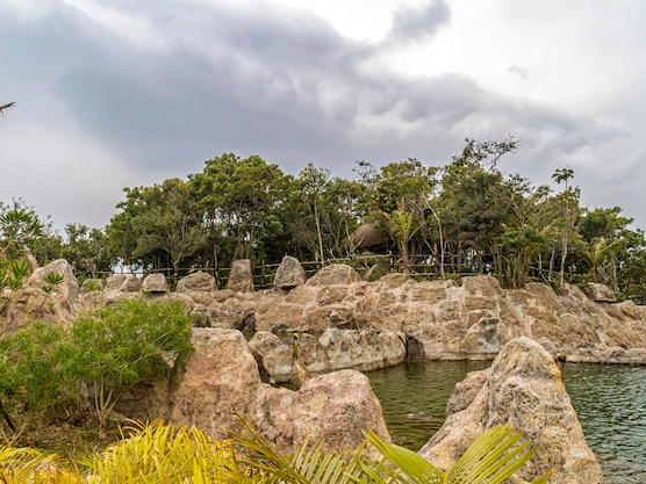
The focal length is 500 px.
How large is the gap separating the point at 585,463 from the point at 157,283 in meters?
27.0

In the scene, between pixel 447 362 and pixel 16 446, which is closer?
pixel 16 446

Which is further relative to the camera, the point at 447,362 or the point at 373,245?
the point at 373,245

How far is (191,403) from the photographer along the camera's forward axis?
8.35 meters

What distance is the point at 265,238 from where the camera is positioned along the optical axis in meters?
34.3

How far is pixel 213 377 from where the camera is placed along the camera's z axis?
8497 millimetres

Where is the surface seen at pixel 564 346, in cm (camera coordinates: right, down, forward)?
(1013, 440, 2105)

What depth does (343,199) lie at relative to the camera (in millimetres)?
30302

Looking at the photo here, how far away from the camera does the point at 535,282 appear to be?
25642 millimetres

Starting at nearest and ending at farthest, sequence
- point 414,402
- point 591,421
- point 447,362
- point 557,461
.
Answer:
point 557,461 < point 591,421 < point 414,402 < point 447,362

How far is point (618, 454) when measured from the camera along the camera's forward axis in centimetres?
812

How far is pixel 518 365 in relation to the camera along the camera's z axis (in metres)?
4.93

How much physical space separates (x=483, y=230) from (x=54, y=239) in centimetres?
2850

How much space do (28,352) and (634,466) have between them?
904cm

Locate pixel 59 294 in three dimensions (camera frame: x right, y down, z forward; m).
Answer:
(-5.45, 1.08, 10.22)

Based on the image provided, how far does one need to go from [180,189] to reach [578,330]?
24.0 m

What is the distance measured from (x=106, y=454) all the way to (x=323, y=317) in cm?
2189

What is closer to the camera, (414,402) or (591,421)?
(591,421)

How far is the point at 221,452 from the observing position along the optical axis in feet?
7.24

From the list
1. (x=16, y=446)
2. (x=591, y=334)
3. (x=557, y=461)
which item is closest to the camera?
(x=557, y=461)

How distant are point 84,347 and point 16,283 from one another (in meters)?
1.65

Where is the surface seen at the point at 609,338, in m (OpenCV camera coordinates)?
(13.59, 4.58, 23.79)

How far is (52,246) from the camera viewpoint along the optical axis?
34.0 meters
